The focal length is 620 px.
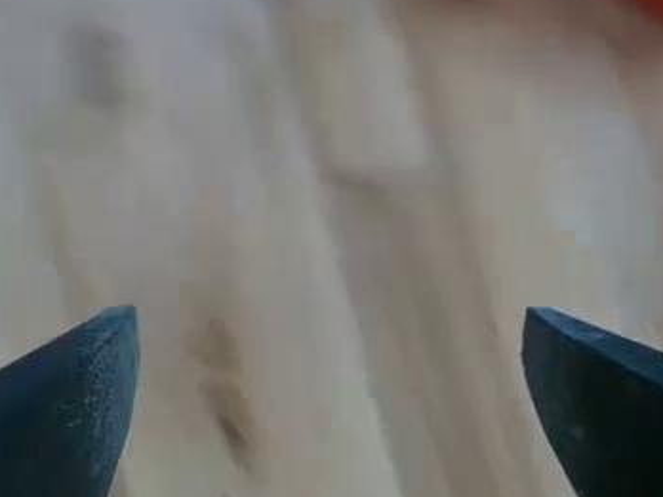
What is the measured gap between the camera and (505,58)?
0.794 ft

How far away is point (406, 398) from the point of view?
0.227 metres

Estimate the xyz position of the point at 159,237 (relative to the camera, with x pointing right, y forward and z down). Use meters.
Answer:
(-0.060, 0.211, -0.004)

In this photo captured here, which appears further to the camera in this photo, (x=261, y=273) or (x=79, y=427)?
(x=261, y=273)

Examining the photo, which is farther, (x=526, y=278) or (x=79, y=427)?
(x=526, y=278)

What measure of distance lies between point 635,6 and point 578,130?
59 millimetres

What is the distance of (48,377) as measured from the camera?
0.247ft

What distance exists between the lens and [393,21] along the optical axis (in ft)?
0.765

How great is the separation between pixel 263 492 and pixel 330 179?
0.111 meters

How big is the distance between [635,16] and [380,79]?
11.1cm

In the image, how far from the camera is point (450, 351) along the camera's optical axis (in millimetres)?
231

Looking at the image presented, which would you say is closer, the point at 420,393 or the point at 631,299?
the point at 420,393

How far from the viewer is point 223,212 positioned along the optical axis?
216 millimetres

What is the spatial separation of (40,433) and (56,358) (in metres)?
0.014

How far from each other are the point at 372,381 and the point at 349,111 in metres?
0.098

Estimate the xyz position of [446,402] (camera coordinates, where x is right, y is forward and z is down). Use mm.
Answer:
(41, 230, 56)

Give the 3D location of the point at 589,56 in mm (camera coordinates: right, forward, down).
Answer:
(101, 250, -76)

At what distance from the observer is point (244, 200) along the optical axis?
218 millimetres

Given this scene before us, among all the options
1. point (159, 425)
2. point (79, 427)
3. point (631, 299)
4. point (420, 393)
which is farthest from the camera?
point (631, 299)

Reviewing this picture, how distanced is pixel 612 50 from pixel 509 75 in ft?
0.150

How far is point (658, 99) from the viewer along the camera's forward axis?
25.5 centimetres

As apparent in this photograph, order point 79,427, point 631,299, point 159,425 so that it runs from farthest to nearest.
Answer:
point 631,299, point 159,425, point 79,427

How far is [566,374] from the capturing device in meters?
0.097
